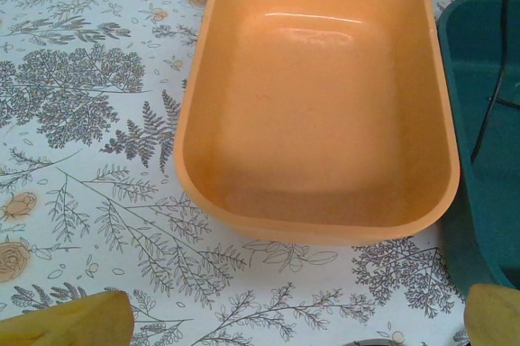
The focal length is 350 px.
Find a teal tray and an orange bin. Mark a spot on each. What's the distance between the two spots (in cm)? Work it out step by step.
Teal tray: at (509, 227), depth: about 25.2 cm
Orange bin: at (315, 136), depth: about 27.6 cm
Gap across the image: about 15.5 cm
Depth gap = 27.6 - 25.2 = 2.4 cm
Distance = sqrt(gap across the image^2 + depth gap^2) = sqrt(15.5^2 + 2.4^2) = 15.7 cm
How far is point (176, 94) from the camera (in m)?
0.291
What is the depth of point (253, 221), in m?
0.179
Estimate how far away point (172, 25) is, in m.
0.325
